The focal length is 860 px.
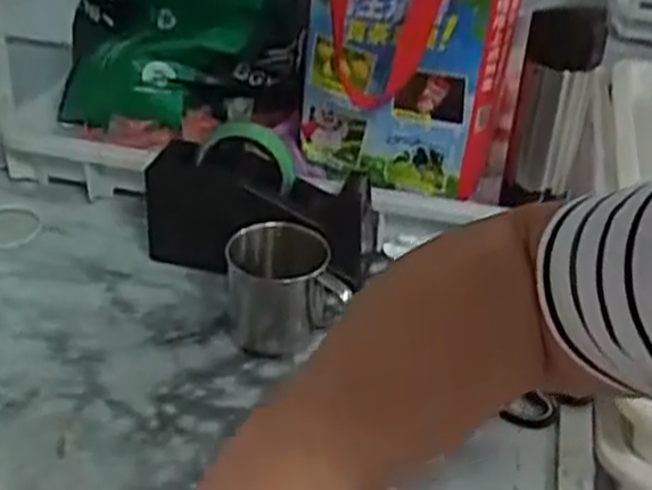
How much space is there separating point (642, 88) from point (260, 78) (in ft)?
1.487

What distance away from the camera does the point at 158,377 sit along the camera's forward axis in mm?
678

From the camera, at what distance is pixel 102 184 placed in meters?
0.878

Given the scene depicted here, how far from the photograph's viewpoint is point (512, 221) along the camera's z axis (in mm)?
365

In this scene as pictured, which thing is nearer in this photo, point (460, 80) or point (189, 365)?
point (189, 365)

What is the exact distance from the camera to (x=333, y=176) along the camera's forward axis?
0.829 metres

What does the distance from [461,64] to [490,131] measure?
11.6 cm

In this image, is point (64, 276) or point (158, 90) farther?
point (158, 90)

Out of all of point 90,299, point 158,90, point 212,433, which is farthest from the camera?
point 158,90

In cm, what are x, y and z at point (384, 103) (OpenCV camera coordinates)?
(5.4, -13.1, 79.6)

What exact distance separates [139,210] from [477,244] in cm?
59.9

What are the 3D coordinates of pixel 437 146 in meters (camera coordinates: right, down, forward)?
(0.103, -0.091, 0.797)

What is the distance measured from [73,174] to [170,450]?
0.372m

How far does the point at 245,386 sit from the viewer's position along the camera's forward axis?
0.670 metres

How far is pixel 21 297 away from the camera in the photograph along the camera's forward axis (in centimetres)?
76.1

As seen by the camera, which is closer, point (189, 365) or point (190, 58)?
point (189, 365)

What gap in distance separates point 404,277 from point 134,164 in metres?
0.576

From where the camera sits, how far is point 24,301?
757 millimetres

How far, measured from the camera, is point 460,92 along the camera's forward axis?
0.772 metres

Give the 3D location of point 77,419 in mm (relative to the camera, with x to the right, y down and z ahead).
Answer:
(-179, 126, 632)

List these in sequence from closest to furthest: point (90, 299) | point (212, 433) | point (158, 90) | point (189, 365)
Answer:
point (212, 433), point (189, 365), point (90, 299), point (158, 90)

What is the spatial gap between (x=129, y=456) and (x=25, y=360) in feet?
0.464

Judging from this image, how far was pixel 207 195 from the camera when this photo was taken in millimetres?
784
